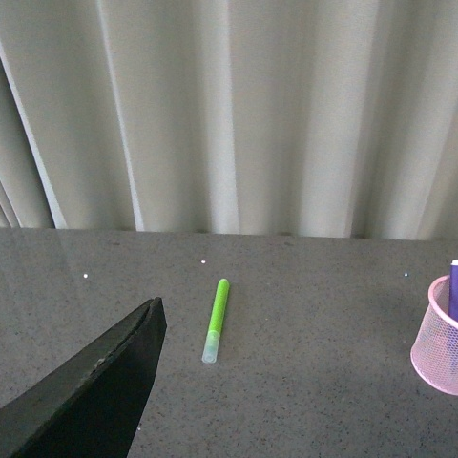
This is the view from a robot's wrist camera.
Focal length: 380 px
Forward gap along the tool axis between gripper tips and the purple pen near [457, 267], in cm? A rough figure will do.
24 centimetres
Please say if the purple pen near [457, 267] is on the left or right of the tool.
right
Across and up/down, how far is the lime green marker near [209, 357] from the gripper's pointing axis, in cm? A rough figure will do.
9 centimetres to the left, 26 centimetres down
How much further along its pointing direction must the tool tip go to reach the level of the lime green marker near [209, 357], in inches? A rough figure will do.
9 inches
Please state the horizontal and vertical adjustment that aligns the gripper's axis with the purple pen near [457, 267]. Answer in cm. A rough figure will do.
17 centimetres to the right, 15 centimetres down
